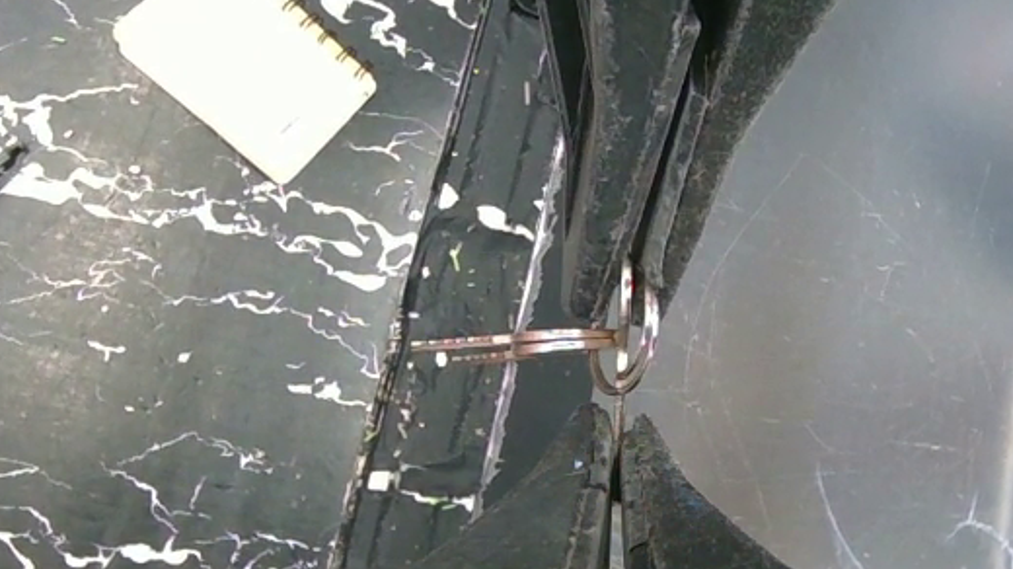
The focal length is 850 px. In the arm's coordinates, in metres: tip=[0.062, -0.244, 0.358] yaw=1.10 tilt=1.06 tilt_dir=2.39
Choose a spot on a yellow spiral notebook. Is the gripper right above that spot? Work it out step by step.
Yellow spiral notebook: pixel (221, 37)
Spot straight below the gripper: (339, 420)
Gap right in the picture: about -0.070 m
Gap up in the picture: about 0.198 m
Picture right, in the arm's axes = (cos(yaw), sin(yaw)) = (cos(1.10), sin(1.10)) = (0.454, 0.891)
Picture up, in the arm's axes = (-sin(yaw), cos(yaw)) = (-0.891, 0.454)
Move = gap right * picture right + gap up * picture up = -0.070 * (0.454, 0.891) + 0.198 * (-0.891, 0.454) = (-0.208, 0.028) m
New position = tip + move = (0.062, -0.244) + (-0.208, 0.028) = (-0.146, -0.216) m
Length of the move = sqrt((-0.208)^2 + 0.028^2) = 0.210 m
Lined up (within 0.02 m)? 0.210 >= 0.02, so no
